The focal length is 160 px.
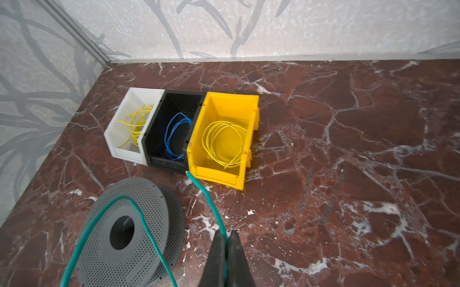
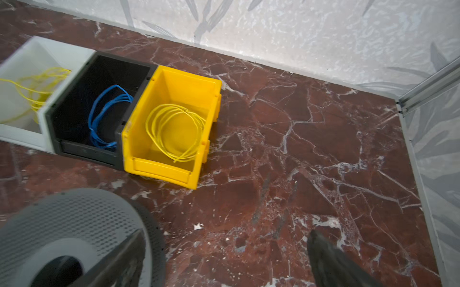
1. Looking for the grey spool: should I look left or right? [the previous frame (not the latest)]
left
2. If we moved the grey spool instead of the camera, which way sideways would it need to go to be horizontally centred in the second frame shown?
right
